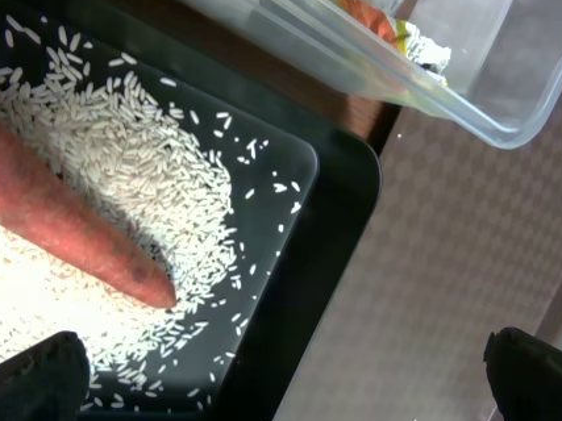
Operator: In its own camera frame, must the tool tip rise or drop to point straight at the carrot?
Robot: Nudge it up.
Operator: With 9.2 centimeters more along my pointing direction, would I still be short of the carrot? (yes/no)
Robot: No
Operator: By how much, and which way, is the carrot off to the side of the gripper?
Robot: That's 8.9 centimeters left.
